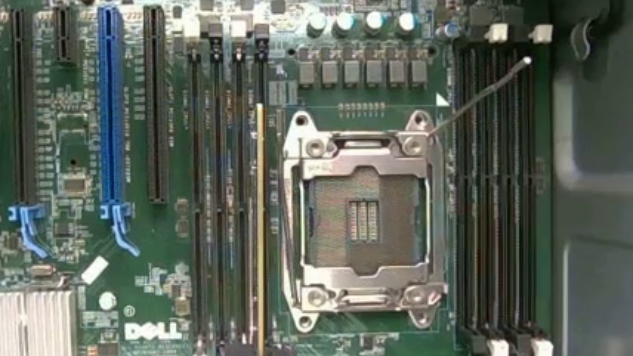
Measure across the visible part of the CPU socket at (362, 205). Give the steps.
True span ≈ 8.3 cm
Edges: (361, 132), (364, 311)
Span in the image = √((364 - 361)² + (311 - 132)²) = 179 px
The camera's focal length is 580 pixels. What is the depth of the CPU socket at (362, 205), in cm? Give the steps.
Depth = focal length × true span / span in the image = 580 × 8.3 / 179 = 26.9 cm
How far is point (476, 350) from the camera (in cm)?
25.8
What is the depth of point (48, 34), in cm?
27.1
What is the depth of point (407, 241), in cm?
27.3
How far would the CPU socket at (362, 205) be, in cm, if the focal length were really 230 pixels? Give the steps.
Depth = focal length × true span / span in the image = 230 × 8.3 / 179 = 10.7 cm
